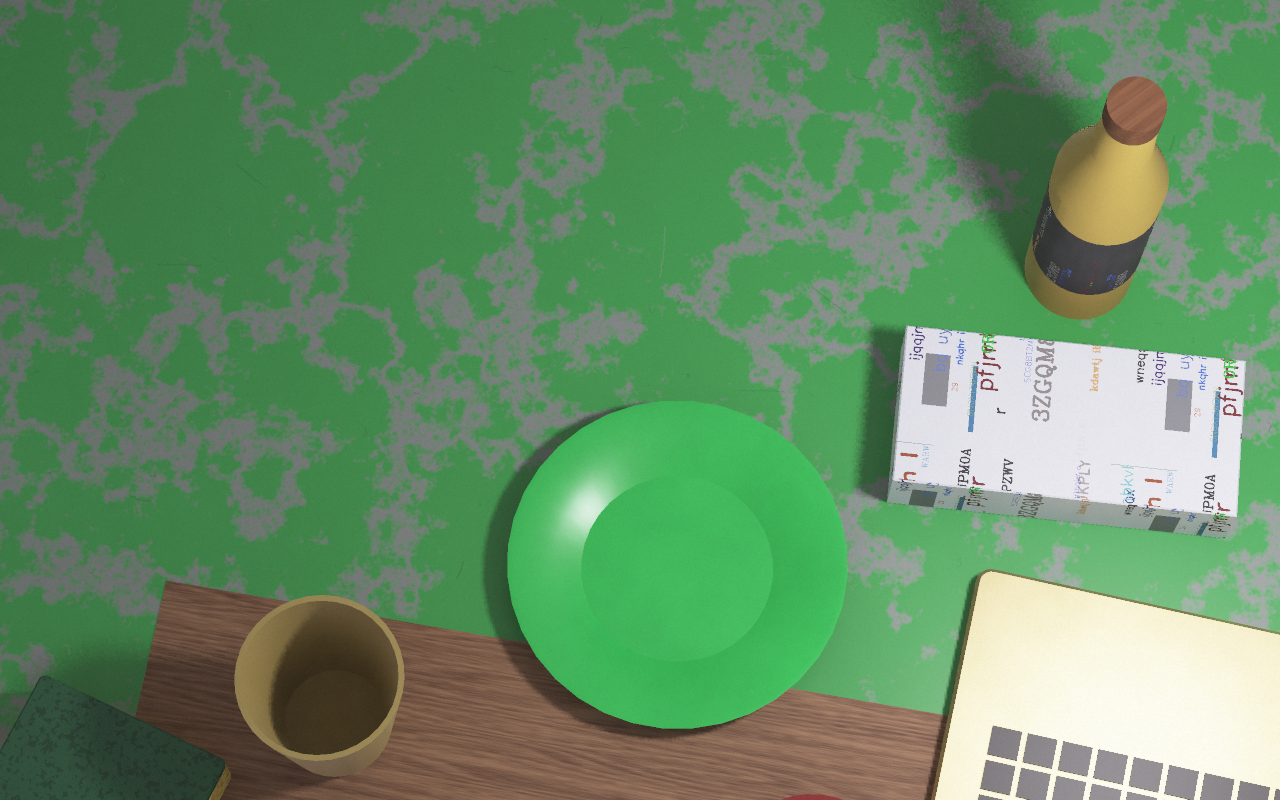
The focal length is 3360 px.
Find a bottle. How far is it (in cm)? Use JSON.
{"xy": [1100, 205], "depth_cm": 172.3}
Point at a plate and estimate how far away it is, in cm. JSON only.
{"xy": [677, 564], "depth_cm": 181.7}
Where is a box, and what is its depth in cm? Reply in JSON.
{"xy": [1067, 432], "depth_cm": 180.1}
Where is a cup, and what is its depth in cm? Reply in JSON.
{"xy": [321, 683], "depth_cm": 179.6}
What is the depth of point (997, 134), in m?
1.902
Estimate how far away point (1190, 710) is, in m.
1.784
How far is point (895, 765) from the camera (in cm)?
178.6
